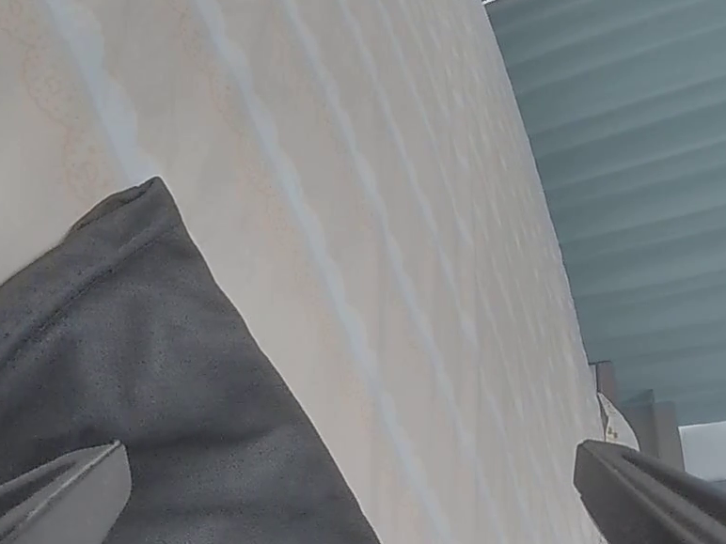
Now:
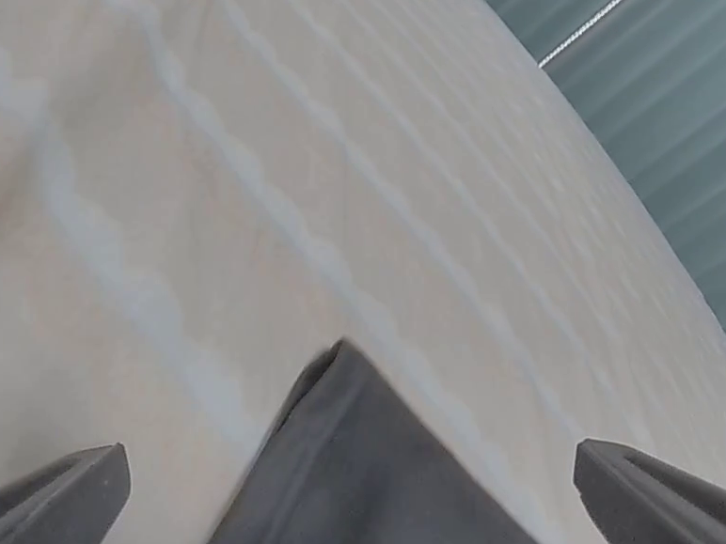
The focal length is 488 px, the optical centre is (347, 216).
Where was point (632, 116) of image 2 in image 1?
[551, 78]
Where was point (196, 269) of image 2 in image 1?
[124, 21]
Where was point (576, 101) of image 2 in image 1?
[504, 45]
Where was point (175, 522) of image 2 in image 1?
[57, 206]
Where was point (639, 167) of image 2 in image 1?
[542, 127]
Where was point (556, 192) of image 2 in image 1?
[455, 105]
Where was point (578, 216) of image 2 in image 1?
[469, 134]
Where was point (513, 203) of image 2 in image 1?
[412, 94]
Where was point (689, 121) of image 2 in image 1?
[602, 101]
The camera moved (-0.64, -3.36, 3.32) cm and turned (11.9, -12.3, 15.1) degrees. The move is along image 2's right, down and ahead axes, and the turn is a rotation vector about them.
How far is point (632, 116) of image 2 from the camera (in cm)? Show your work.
Same point in image 1: (551, 78)
Lens distortion: too large to triangulate
Depth by eye: about 116.9 cm
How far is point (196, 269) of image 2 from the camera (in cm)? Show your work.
Same point in image 1: (124, 21)
Lens distortion: too large to triangulate
Depth by eye: about 15.5 cm
